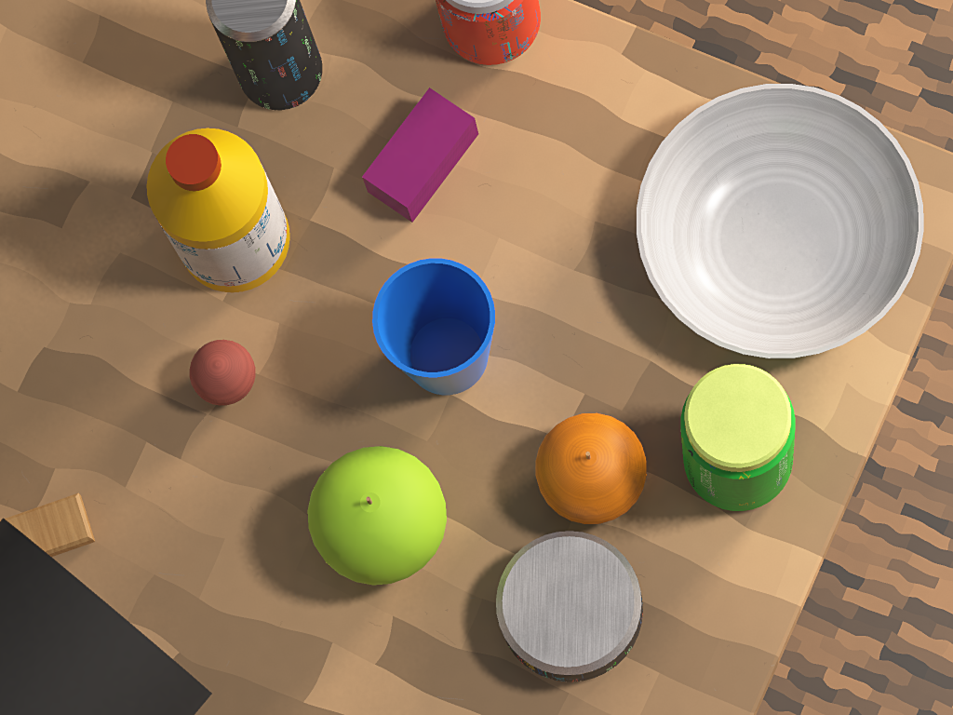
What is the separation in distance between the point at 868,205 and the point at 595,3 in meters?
1.06

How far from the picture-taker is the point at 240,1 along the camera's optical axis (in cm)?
190.2

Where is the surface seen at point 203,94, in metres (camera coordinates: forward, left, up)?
(2.032, 0.170, 0.164)

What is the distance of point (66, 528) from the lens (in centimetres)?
195.8

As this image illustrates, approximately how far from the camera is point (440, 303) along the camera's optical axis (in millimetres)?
1957

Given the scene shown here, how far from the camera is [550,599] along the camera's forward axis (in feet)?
6.24

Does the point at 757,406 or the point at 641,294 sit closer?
the point at 757,406

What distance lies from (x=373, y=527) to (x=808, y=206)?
13.26 inches

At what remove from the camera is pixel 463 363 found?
1885 millimetres

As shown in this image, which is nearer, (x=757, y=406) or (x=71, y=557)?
(x=757, y=406)

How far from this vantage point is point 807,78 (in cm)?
295.5

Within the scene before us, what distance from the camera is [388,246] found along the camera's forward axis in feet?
6.55

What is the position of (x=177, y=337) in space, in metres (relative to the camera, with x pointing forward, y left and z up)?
(1.994, 0.183, 0.012)

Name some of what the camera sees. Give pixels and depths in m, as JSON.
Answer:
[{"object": "bottle", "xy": [219, 209], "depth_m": 1.878}, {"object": "jar", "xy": [738, 438], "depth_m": 1.832}]

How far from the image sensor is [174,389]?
6.517ft

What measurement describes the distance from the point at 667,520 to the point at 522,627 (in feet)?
0.38

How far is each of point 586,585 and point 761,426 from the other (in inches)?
5.92
